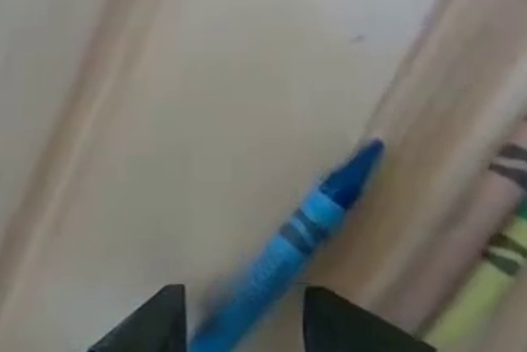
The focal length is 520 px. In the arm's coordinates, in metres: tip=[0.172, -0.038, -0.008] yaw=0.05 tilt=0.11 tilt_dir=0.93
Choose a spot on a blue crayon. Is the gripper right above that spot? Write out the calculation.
Blue crayon: pixel (284, 272)
Where the gripper would land: (247, 309)
Gap right in the image ≈ 0.006 m
Gap up in the image ≈ 0.009 m
Image right, in the arm's axes = (cos(yaw), sin(yaw)) = (cos(0.05), sin(0.05)) = (0.999, 0.050)
Image up, in the arm's axes = (-sin(yaw), cos(yaw)) = (-0.050, 0.999)
Move = gap right × image right + gap up × image up = 0.006 × (0.999, 0.050) + 0.009 × (-0.050, 0.999) = (0.006, 0.009) m
Target = tip + move = (0.172, -0.038) + (0.006, 0.009) = (0.178, -0.029) m
Length of the move = √(0.006² + 0.009²) = 0.011 m
Lined up (within 0.02 m)? 0.011 < 0.02, so yes
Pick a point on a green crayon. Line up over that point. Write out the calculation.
Green crayon: pixel (502, 252)
Where the gripper would land: (247, 309)
Gap right in the image ≈ 0.054 m
Gap up in the image ≈ 0.011 m
Image right, in the arm's axes = (cos(yaw), sin(yaw)) = (cos(0.05), sin(0.05)) = (0.999, 0.050)
Image up, in the arm's axes = (-sin(yaw), cos(yaw)) = (-0.050, 0.999)
Move = gap right × image right + gap up × image up = 0.054 × (0.999, 0.050) + 0.011 × (-0.050, 0.999) = (0.053, 0.014) m
Target = tip + move = (0.172, -0.038) + (0.053, 0.014) = (0.225, -0.024) m
Length of the move = √(0.053² + 0.014²) = 0.055 m
Lined up before the move (within 0.02 m)? 0.055 ≥ 0.02, so no
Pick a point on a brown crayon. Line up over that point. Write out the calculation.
Brown crayon: pixel (526, 165)
Where the gripper would land: (247, 309)
Gap right in the image ≈ 0.058 m
Gap up in the image ≈ 0.029 m
Image right, in the arm's axes = (cos(yaw), sin(yaw)) = (cos(0.05), sin(0.05)) = (0.999, 0.050)
Image up, in the arm's axes = (-sin(yaw), cos(yaw)) = (-0.050, 0.999)
Move = gap right × image right + gap up × image up = 0.058 × (0.999, 0.050) + 0.029 × (-0.050, 0.999) = (0.056, 0.032) m
Target = tip + move = (0.172, -0.038) + (0.056, 0.032) = (0.228, -0.006) m
Length of the move = √(0.056² + 0.032²) = 0.064 m
Lined up before the move (within 0.02 m)? 0.064 ≥ 0.02, so no
